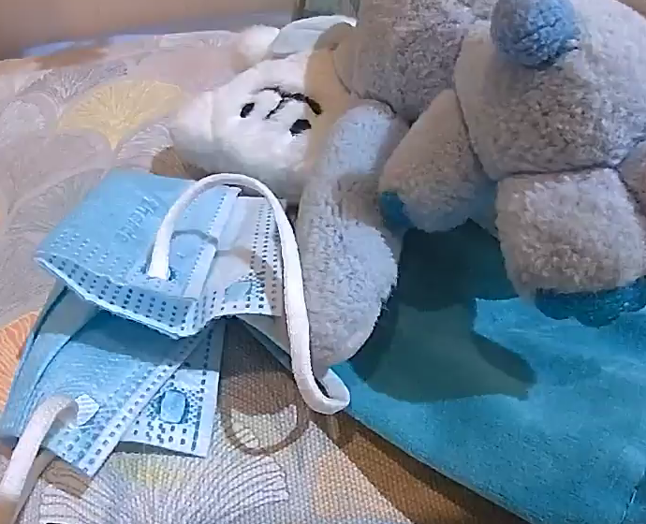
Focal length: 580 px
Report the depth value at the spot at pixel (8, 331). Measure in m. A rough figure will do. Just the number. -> 0.14
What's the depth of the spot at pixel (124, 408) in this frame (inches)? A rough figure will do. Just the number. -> 4
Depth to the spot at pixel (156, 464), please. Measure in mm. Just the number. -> 114
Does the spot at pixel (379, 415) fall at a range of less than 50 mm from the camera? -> nope
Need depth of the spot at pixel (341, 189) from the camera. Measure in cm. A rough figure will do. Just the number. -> 12
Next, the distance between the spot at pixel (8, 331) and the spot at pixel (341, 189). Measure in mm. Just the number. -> 97
